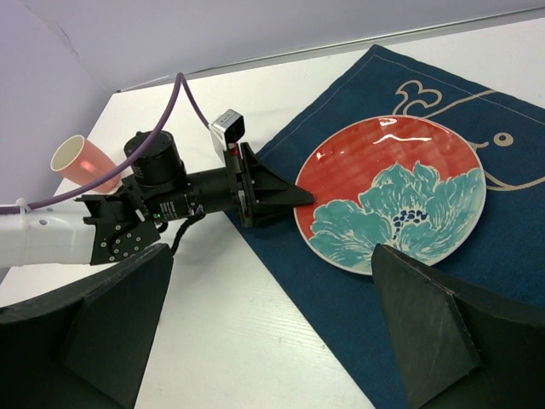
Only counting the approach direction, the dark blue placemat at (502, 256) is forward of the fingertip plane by nine centimetres.
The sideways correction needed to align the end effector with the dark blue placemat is twenty-three centimetres to the right.
